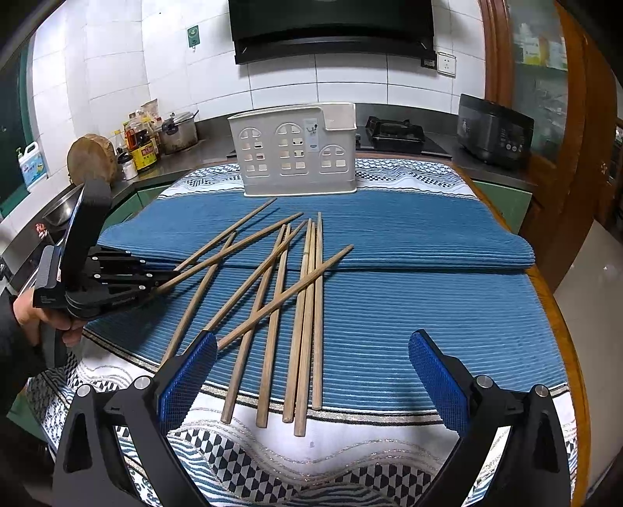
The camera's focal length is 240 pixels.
Input: depth check: the spot at pixel 469,361 beyond the spot at pixel 274,279?
Output: Nope.
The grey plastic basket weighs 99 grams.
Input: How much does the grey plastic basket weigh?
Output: The grey plastic basket weighs 99 grams.
Input: Can you tell me whether the spot at pixel 472,233 or the spot at pixel 424,107 is closer to the camera?
Output: The spot at pixel 472,233.
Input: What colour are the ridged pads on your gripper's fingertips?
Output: Blue
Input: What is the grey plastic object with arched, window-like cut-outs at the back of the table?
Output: A plastic basket
Input: What's the camera depth reading for the spot at pixel 341,351? A rough figure will do.
Output: 185 mm.
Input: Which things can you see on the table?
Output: Wooden sticks, a grey basket and a cloth
Input: Which of the two, the spot at pixel 379,269 or the blue ribbed cloth located at 428,296, is further from the camera?
Output: The spot at pixel 379,269.
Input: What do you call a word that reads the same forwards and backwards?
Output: A word that reads the same in both directions is called a palindrome.
